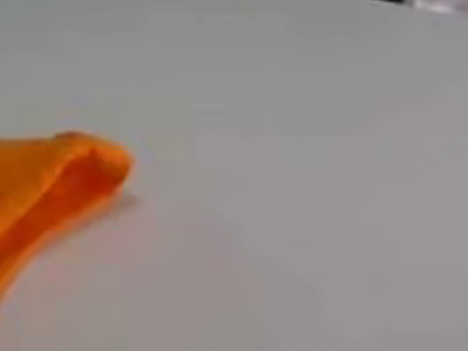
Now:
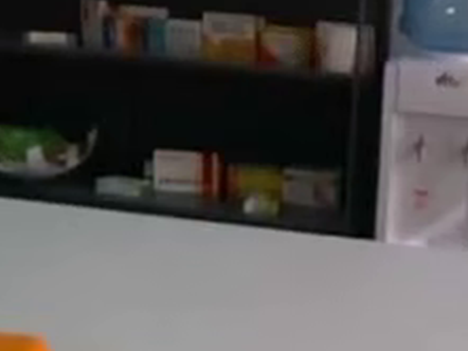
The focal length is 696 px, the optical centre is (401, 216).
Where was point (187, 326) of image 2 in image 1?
[266, 86]
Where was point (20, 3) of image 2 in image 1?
out of view
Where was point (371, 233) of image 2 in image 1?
out of view
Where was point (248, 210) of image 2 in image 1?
out of view
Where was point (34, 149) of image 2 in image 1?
out of view
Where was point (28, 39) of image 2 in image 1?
out of view
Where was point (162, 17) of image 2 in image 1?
out of view
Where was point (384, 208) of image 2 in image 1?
out of view
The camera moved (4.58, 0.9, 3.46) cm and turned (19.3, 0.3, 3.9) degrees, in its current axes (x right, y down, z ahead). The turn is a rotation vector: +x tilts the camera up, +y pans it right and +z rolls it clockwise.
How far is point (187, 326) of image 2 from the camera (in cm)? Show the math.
In image 1: (266, 86)
Lens distortion: small
With the camera's turn undone = (266, 86) rotated by (-19.3, -0.3, -3.9) degrees = (262, 332)
Shift in x = 262 - 187 = 75 px
Pixels from centre = 262 - 401 = -139 px
Depth = (focal length × move right - pixels from centre × move ahead) / shift = (696 × 4.58 - (-139) × 3.46) / 75 = (3187.68 - (-480.94)) / 75 = 3668.62 / 75 = 48.9 cm
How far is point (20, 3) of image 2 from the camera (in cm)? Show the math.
In image 1: out of view, so can't triangulate
Depth by eye ≈ 198.1 cm
